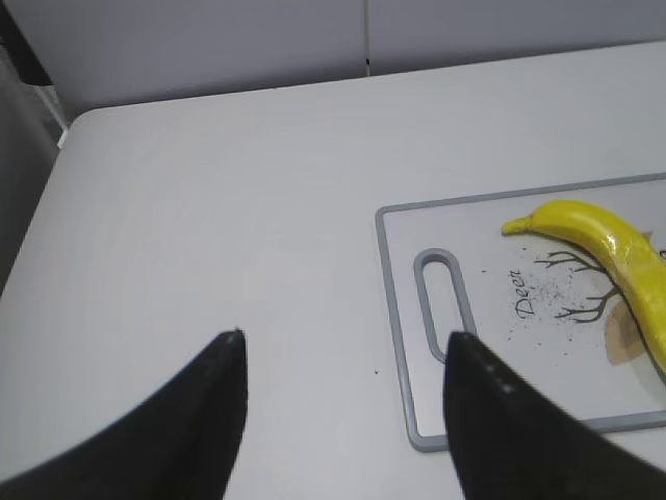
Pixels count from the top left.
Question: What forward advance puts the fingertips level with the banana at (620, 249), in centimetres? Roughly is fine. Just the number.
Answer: 28

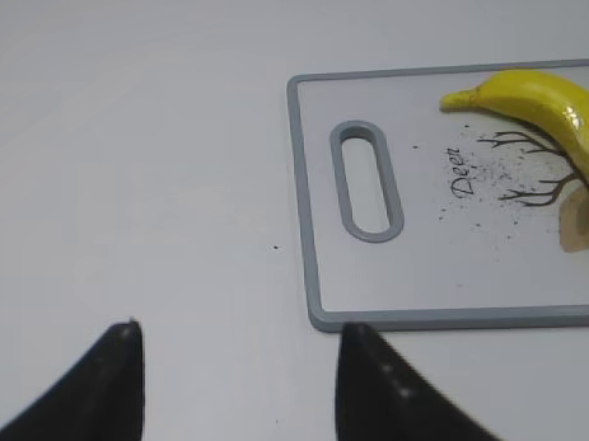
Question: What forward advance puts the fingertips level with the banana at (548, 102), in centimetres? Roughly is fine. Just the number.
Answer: 33

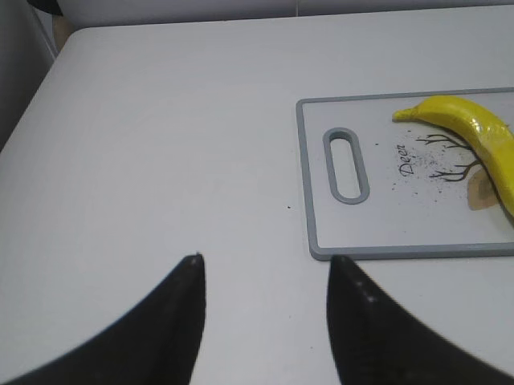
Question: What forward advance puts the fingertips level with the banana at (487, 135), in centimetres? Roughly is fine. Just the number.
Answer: 30

